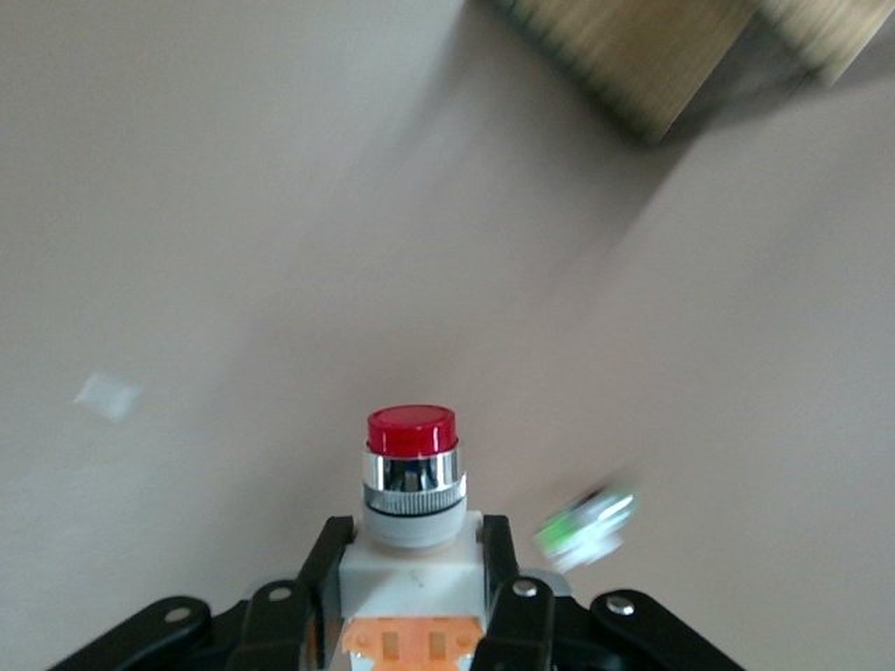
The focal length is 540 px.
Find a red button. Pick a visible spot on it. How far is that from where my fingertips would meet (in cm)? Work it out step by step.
Where the fingertips would meet: at (417, 546), depth ≈ 16.4 cm
Red button: at (406, 432), depth ≈ 14.4 cm
Forward = object depth − fingertip depth = 14.4 − 16.4 = -2.0 cm
Right of the fingertips ≈ -0.2 cm
Down from the fingertips ≈ -3.8 cm
Total distance = √(forward² + right² + down²) = √((-2.0)² + (-0.2)² + (-3.8)²) = 4.3 cm
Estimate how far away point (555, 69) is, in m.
0.348
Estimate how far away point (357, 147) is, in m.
0.337
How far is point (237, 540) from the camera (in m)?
0.374
